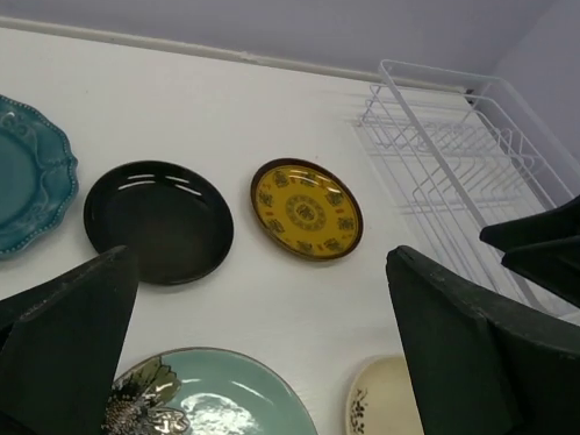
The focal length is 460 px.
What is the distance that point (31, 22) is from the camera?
57.2 cm

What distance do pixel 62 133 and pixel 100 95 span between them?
10.4 centimetres

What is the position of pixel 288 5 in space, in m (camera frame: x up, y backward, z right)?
(0.328, -0.689, -0.002)

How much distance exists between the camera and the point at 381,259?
0.575 meters

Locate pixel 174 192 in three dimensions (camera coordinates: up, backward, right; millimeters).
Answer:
(27, -492, -125)

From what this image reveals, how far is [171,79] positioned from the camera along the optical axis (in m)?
0.609

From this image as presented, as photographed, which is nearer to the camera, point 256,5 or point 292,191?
point 292,191

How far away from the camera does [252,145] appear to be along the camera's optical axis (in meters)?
0.599

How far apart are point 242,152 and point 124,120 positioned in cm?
14.7

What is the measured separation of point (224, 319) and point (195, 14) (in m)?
0.457

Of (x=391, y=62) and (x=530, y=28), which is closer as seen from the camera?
(x=391, y=62)

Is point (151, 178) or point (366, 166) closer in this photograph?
point (151, 178)

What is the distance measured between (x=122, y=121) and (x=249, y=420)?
1.172 feet

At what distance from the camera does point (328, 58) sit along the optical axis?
80.8 centimetres

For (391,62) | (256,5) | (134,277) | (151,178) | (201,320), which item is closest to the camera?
(134,277)

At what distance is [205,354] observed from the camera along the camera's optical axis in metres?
0.395

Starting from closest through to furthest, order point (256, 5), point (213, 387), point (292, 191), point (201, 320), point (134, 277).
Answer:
1. point (134, 277)
2. point (213, 387)
3. point (201, 320)
4. point (292, 191)
5. point (256, 5)

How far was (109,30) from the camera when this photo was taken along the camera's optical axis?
2.067 feet

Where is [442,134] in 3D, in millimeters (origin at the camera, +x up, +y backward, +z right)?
(151, -825, 276)

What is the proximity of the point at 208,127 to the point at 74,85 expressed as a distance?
0.166m

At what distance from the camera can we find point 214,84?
2.100 ft

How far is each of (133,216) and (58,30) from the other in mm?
326

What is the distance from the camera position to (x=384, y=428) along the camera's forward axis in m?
0.442
